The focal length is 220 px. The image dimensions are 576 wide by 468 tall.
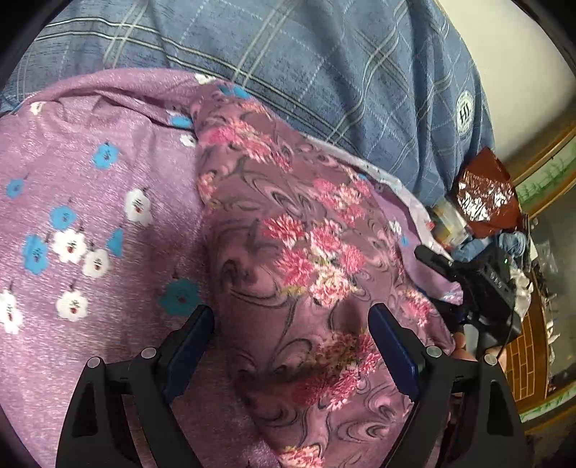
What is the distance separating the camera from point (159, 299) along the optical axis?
0.11 meters

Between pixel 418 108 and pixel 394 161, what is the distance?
0.12 metres

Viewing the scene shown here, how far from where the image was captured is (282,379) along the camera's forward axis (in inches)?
3.85

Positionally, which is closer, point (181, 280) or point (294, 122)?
point (181, 280)

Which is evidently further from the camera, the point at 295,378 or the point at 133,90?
the point at 133,90

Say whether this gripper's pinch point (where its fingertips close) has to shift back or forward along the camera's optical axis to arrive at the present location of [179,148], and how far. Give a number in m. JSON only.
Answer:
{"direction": "forward", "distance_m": 0.044}

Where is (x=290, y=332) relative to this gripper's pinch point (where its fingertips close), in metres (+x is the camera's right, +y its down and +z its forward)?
(0.001, 0.007, -0.028)

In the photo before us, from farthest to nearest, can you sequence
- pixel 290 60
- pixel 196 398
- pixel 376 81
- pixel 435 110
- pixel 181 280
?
pixel 435 110 > pixel 376 81 > pixel 290 60 > pixel 181 280 > pixel 196 398

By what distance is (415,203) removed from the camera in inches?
17.60

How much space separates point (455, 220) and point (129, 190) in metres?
0.76

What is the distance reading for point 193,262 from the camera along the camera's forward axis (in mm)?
134

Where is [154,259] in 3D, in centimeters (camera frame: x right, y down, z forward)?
(-8.0, 0.9, 11.8)

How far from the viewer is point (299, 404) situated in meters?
0.09

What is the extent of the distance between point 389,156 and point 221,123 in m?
0.32

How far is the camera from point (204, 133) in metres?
0.15

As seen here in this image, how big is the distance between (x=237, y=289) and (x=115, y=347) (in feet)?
0.25

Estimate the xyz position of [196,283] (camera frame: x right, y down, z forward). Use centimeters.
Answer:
(-5.6, 2.4, 12.9)

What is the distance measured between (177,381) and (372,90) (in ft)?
1.23

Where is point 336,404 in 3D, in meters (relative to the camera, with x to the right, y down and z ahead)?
(0.027, 0.089, 0.102)

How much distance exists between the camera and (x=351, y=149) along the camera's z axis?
12.87 inches

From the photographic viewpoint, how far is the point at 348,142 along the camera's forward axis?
1.032ft

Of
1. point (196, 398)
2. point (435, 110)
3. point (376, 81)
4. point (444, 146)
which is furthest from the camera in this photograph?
point (444, 146)

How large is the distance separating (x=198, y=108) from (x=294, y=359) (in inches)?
8.54

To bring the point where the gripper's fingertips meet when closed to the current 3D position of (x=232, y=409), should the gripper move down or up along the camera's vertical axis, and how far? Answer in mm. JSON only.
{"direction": "down", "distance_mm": 59}

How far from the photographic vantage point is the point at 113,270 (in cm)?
10.2

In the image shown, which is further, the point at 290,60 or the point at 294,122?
the point at 294,122

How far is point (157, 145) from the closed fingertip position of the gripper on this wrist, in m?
0.17
